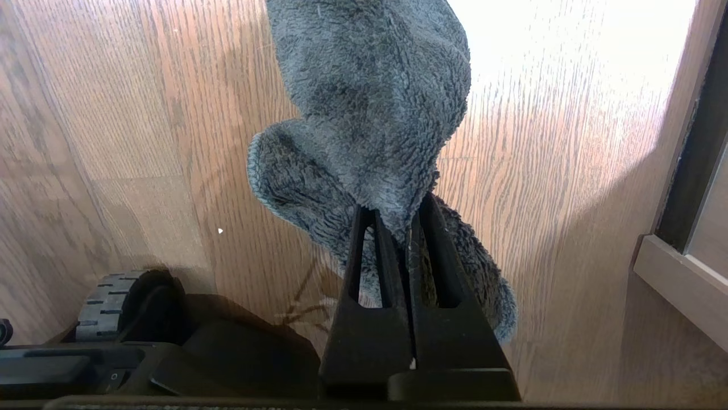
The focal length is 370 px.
**Question:** Looking at this photo, what's the depth of pixel (261, 259) in centimeters? Answer in a sentence.
**Answer:** The distance from the camera to pixel (261, 259) comes out to 52.3 cm.

**Question:** Tell me if pixel (183, 85) is nearer to the camera than 70 cm.
**Answer:** yes

**Question:** From the camera's viewpoint, is pixel (219, 57) closer in than pixel (252, 282)?
**Answer:** yes

**Question:** In three-dimensional space, how far apart are pixel (183, 85) and pixel (219, 57) in centimeters? Answer in a sentence.
**Answer:** Measured in 3D, the distance from pixel (183, 85) to pixel (219, 57) is 5.5 cm.

**Question:** Along the viewing direction, how far away is pixel (104, 189) in centimeters? Answer in a sentence.
**Answer:** Looking through the camera, pixel (104, 189) is about 48.5 cm away.

**Question:** quick check: pixel (150, 218) or pixel (54, 60) closer to cam? Answer in a sentence.
**Answer:** Of pixel (150, 218) and pixel (54, 60), the camera is closer to pixel (54, 60).

**Question:** How distant is pixel (104, 189) from pixel (150, 218) in centimeters? Answer in a sentence.
**Answer:** distance from pixel (150, 218) to pixel (104, 189) is roughly 6.7 cm

